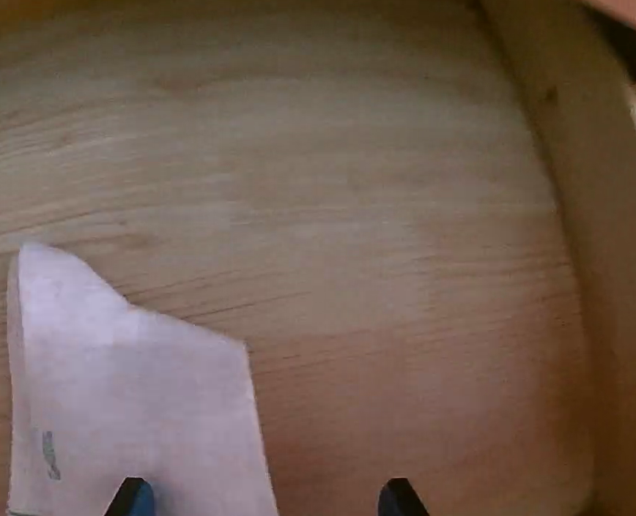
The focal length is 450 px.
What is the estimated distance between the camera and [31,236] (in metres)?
0.131

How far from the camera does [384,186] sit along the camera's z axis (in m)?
0.155

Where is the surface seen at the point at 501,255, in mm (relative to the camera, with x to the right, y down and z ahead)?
(67, -4, 157)

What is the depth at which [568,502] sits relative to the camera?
138 millimetres

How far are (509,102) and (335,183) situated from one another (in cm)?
9.2

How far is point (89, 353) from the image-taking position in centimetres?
11.1

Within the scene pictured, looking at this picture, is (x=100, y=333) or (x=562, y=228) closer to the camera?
(x=100, y=333)

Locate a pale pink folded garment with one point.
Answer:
(149,426)

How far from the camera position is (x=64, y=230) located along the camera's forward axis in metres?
0.133

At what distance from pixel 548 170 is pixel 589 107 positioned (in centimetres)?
3.8

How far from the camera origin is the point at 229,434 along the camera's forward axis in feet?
0.361

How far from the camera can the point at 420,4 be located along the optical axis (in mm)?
182

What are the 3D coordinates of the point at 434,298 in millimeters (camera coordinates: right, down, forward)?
(39, 13, 148)

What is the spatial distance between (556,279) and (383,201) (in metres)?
0.074

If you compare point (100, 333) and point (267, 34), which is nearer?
point (100, 333)

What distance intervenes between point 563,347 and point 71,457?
173 millimetres

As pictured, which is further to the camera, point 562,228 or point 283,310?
point 562,228

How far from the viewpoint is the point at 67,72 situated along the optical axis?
0.147m
